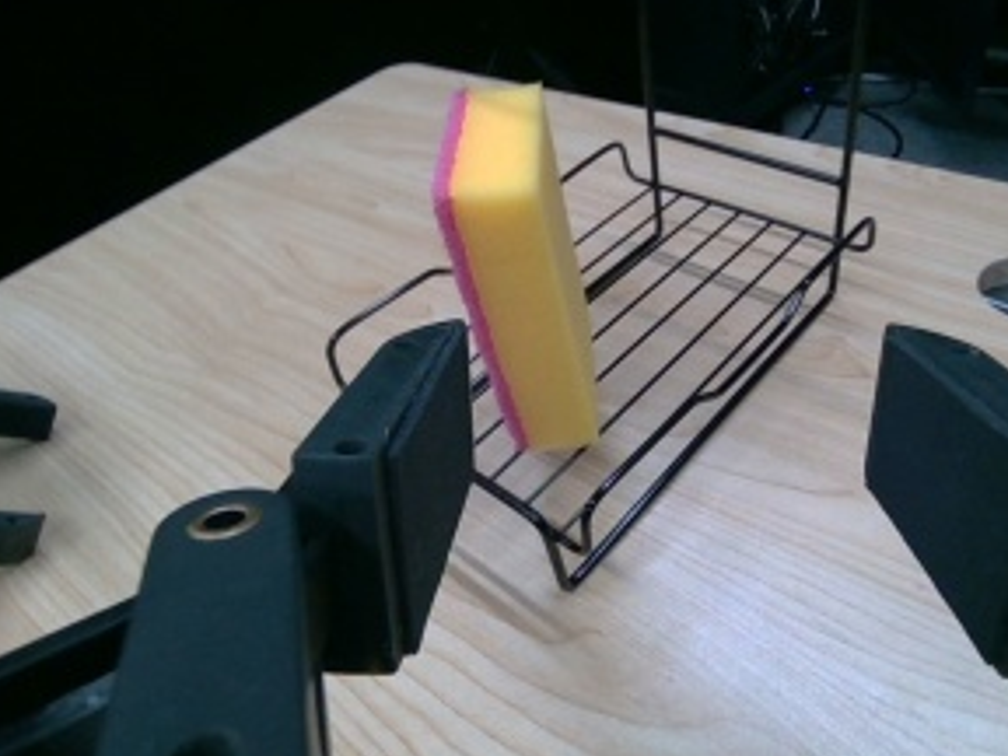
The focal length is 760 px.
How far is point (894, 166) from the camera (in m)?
0.448
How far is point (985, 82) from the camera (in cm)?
184.1
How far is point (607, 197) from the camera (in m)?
0.465
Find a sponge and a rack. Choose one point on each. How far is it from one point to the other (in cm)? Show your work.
Sponge: at (495, 183), depth ≈ 20.5 cm
Rack: at (708, 274), depth ≈ 39.7 cm
Gap across the image ≈ 8.2 cm
Depth gap = 39.7 - 20.5 = 19.2 cm
Distance = √(gap across the image² + depth gap²) = √(8.2² + 19.2²) = 20.9 cm
